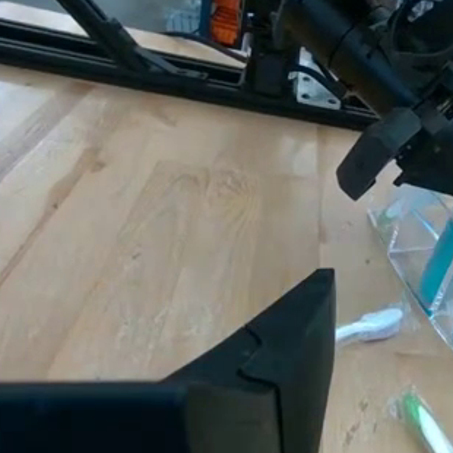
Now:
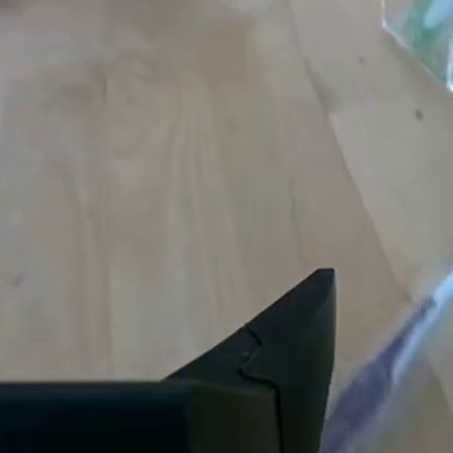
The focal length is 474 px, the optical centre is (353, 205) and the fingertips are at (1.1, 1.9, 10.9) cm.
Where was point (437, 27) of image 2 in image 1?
[392, 218]
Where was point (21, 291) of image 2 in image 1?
[135, 261]
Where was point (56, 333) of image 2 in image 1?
[146, 287]
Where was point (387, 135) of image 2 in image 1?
[346, 264]
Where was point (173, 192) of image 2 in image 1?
[226, 247]
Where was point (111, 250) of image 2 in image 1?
[186, 260]
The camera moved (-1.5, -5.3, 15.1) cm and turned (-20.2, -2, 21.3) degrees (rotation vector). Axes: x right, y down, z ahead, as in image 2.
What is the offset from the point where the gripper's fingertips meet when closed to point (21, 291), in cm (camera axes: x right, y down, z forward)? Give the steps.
In image 1: (135, 261)
Lens distortion: small
With the camera's turn undone = (135, 261) rotated by (20.2, 2, -21.3) degrees = (160, 168)
Parallax in x = 160 − 21 = 139 px
Pixels from centre = 160 − 353 = -193 px
Depth = (focal length × move right − pixels from centre × move ahead) ÷ parallax = (474 × (-1.5) − (-193) × 15.1) ÷ 139 = (-711 − (-2914.3)) ÷ 139 = 2203.3 ÷ 139 = 15.9 cm
Right of the camera ≈ -11.4 cm
Down from the camera ≈ 2.9 cm
From the fingertips = (right, down, depth) − fingertips = (-11.4, 2.9, 15.9) − (1.1, 1.9, 10.9) = (-12.5, 1.0, 5.0) cm
Between the fingers? no
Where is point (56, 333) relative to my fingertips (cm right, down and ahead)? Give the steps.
In image 1: (146, 287)
Lens distortion: small
With the camera's turn undone = (146, 287) rotated by (20.2, 2, -21.3) degrees = (182, 187)
Parallax in y = 187 − 333 = -146 px
Pixels from centre = 187 − 205 = -18 px
Depth = (focal length × move down − pixels from centre × move ahead) ÷ parallax = (474 × (-5.3) − (-18) × 15.1) ÷ (-146) = (-2512.2 − (-271.8)) ÷ (-146) = -2240.4 ÷ (-146) = 15.3 cm
Right of the camera = (x − centre x) × depth ÷ focal length = (56 − 353) × 15.3 ÷ 474 = -9.6 cm
Down from the camera = (y − centre y) × depth ÷ focal length = (333 − 205) × 15.3 ÷ 474 = 4.1 cm
From the fingertips = (right, down, depth) − fingertips = (-9.6, 4.1, 15.3) − (1.1, 1.9, 10.9) = (-10.7, 2.2, 4.4) cm
Between the fingers? no
